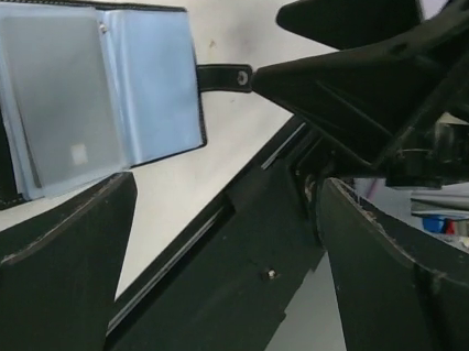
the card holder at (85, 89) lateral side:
left
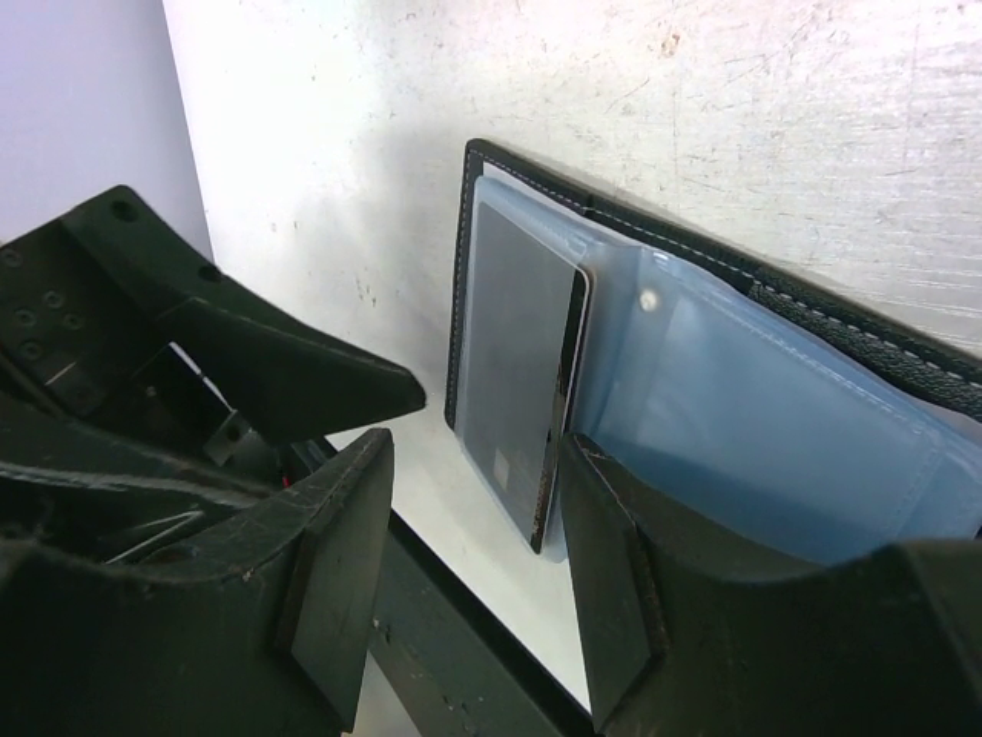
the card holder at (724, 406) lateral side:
right
